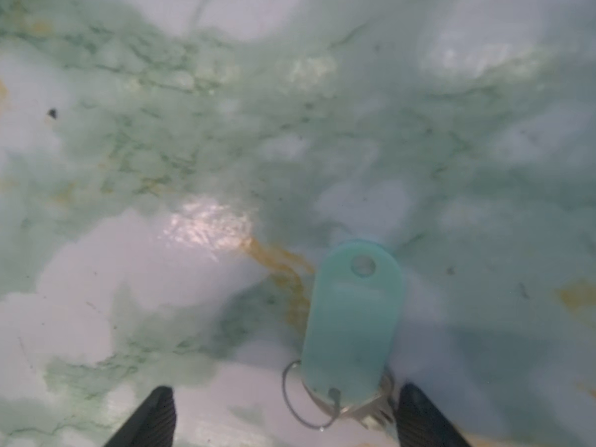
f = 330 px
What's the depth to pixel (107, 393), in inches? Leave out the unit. 5.1
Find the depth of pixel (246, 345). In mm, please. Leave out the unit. 105
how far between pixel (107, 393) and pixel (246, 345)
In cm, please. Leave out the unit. 7.0
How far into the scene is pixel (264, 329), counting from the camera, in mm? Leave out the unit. 101
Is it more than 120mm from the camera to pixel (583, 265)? no
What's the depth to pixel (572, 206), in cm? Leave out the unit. 7.1
